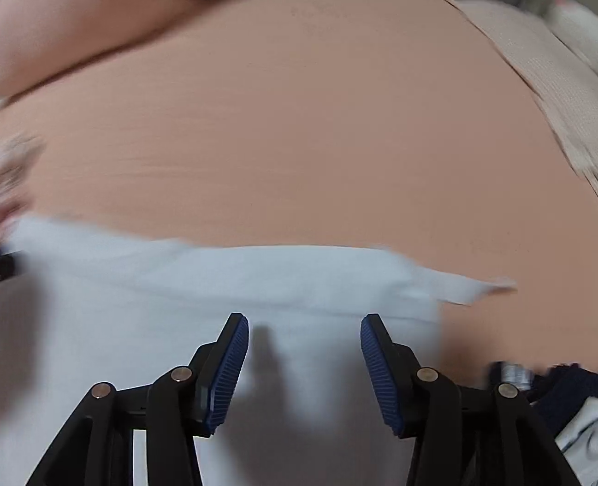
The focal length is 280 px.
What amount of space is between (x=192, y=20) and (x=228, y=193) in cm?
49.8

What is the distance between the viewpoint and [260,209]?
179mm

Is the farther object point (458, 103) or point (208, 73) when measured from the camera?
point (208, 73)

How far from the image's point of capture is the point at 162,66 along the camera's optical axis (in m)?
0.304

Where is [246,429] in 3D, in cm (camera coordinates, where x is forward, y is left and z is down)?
(11.8, 2.6, 9.3)

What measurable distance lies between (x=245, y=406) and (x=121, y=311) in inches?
3.48

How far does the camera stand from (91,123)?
25.7cm

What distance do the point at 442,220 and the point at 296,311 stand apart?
0.364 feet

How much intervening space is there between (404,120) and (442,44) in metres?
0.251

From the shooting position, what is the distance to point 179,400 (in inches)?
2.49

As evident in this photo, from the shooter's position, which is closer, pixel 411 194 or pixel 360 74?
pixel 411 194

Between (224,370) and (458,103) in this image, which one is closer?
(224,370)

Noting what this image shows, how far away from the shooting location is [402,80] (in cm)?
24.9

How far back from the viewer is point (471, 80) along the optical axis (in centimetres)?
26.1

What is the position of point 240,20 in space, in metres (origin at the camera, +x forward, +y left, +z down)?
(0.370, 0.101, -0.383)

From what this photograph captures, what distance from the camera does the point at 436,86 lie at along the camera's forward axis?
24.7 centimetres

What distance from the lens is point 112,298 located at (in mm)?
143

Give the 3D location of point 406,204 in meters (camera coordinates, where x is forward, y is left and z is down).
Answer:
(0.176, -0.070, -0.025)

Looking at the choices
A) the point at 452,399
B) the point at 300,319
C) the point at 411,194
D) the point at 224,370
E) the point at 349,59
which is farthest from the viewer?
the point at 349,59

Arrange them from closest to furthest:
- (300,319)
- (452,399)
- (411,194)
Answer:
(452,399) → (300,319) → (411,194)

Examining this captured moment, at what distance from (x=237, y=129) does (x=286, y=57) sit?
0.140 metres

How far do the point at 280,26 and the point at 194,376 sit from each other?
17.86 inches

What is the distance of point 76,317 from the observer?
0.136 metres
